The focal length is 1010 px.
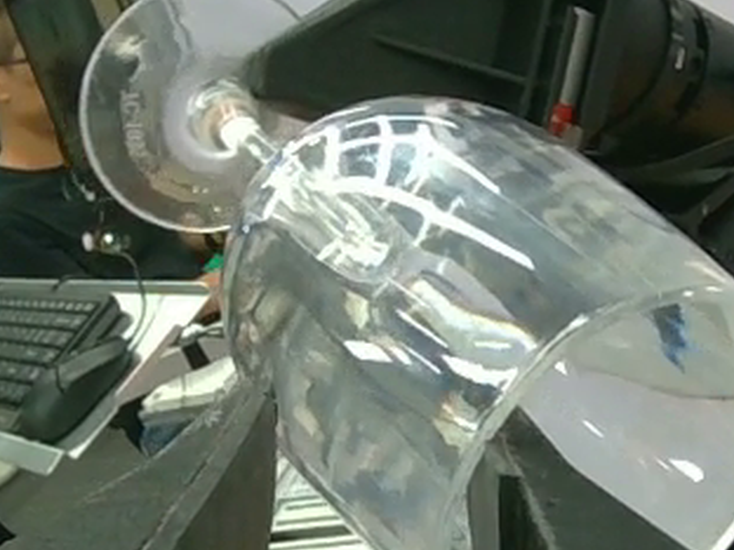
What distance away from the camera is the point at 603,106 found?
289 mm

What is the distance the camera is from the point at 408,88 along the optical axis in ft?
0.897

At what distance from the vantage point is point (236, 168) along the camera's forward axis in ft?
0.836

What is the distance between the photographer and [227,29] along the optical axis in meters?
0.256

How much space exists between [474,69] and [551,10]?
0.030 metres

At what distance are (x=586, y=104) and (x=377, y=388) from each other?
6.16 inches

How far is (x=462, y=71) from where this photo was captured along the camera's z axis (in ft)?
0.920

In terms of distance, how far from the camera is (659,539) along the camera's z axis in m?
0.085

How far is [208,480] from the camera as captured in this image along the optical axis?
0.103 m

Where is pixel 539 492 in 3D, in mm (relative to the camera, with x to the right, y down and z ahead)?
(17, 21, 99)

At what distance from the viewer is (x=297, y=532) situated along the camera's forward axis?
1.167 meters

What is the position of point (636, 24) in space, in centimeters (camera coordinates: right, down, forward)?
(8.2, -7.6, 30.1)

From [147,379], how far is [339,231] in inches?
27.36
